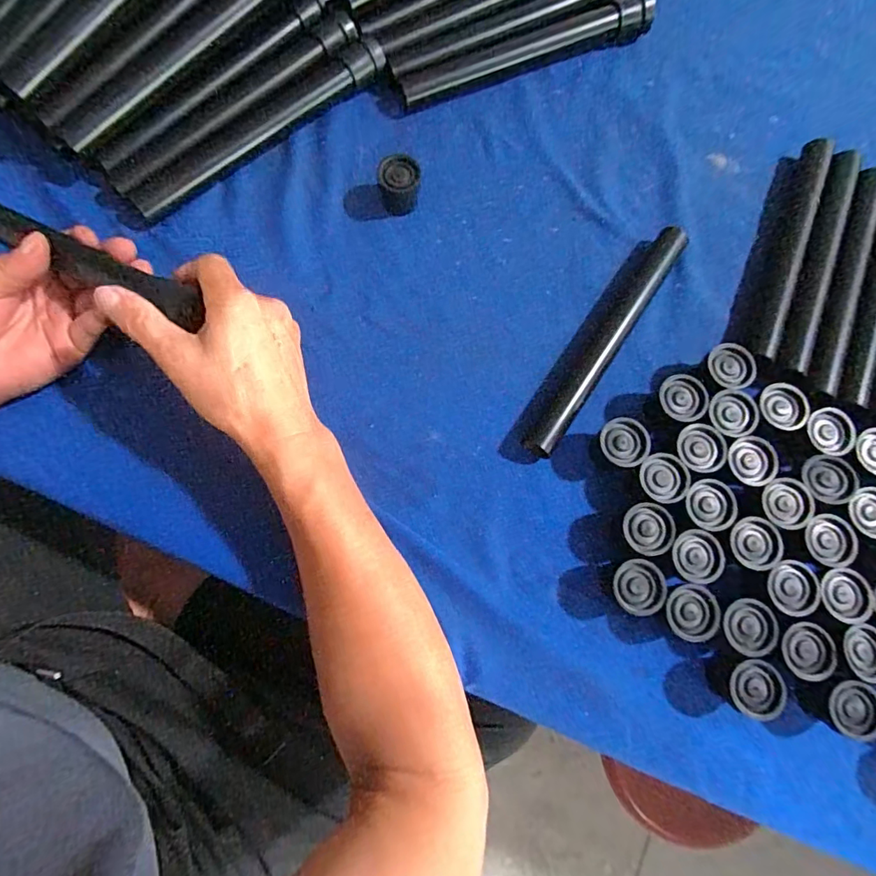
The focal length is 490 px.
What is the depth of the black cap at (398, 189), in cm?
40.6
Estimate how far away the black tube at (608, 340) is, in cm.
38.6
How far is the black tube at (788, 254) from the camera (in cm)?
40.3
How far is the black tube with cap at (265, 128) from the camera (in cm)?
41.5
